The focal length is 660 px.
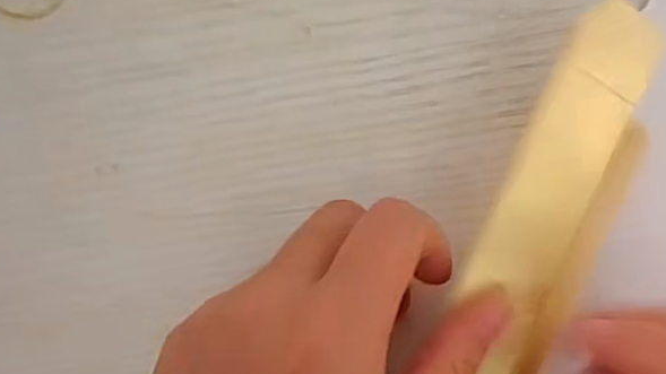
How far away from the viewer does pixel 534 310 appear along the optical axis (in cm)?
19.2

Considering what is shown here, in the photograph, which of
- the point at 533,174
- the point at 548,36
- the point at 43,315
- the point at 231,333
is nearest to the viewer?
the point at 231,333

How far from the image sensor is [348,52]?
9.38 inches

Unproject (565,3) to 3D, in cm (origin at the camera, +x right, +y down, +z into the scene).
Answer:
(7.9, -6.1, 21.8)

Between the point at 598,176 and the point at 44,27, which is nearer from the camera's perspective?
the point at 598,176

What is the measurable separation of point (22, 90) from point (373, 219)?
0.501ft

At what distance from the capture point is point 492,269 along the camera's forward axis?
18.9cm

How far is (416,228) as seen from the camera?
0.169 meters

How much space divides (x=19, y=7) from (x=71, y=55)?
0.094 feet

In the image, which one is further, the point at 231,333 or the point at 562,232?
the point at 562,232

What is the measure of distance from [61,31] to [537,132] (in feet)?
0.579

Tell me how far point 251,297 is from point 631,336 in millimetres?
92

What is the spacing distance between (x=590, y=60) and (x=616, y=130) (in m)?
0.022

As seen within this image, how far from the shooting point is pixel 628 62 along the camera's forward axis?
19.3 cm

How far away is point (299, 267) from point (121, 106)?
0.118m

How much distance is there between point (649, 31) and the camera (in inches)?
7.63

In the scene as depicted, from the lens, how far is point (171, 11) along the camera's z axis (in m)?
0.258

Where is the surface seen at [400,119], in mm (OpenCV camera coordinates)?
(25, -23, 231)

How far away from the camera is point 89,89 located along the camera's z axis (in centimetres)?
26.2

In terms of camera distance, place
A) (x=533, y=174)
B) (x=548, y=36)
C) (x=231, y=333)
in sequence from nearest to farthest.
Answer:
(x=231, y=333) < (x=533, y=174) < (x=548, y=36)

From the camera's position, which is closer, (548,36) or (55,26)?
(548,36)

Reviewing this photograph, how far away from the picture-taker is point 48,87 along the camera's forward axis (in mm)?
265

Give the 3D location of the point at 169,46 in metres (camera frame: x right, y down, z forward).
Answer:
(-0.054, -0.047, 0.257)
